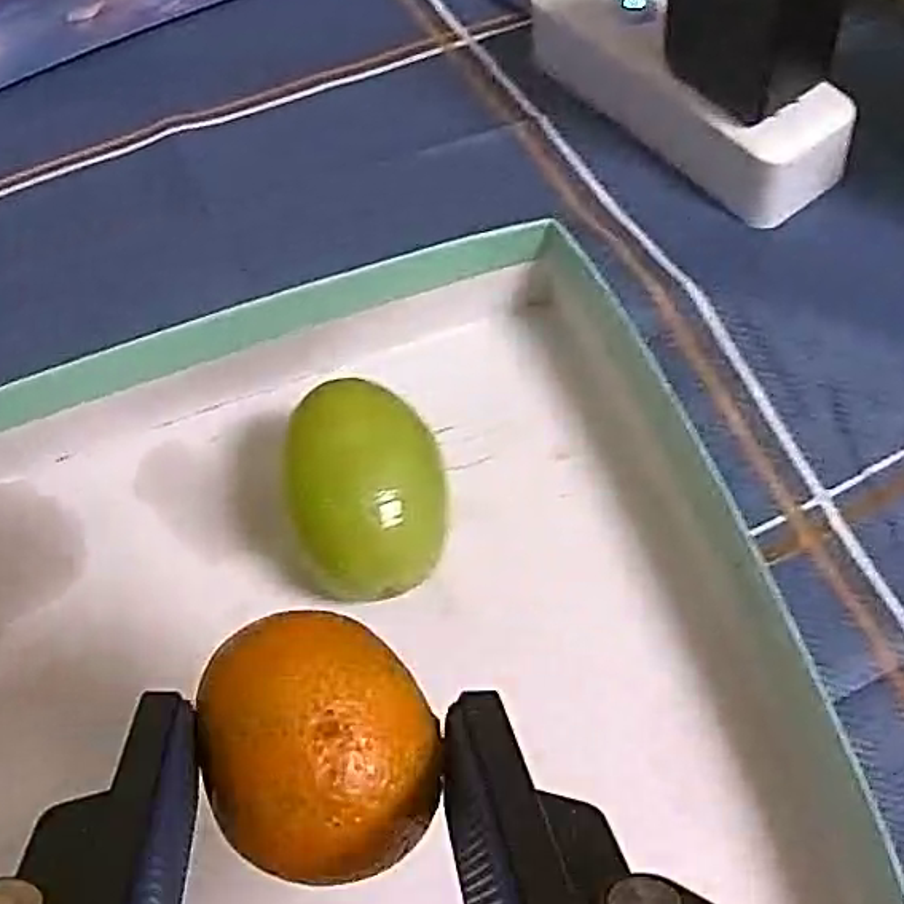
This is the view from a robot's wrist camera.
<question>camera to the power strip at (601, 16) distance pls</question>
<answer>29.1 cm.</answer>
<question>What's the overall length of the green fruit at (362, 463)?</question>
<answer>4.8 cm.</answer>
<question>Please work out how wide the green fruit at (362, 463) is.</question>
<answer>3.4 cm.</answer>
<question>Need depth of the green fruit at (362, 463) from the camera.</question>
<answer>20.7 cm.</answer>
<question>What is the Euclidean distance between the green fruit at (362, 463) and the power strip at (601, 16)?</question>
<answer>19.2 cm.</answer>
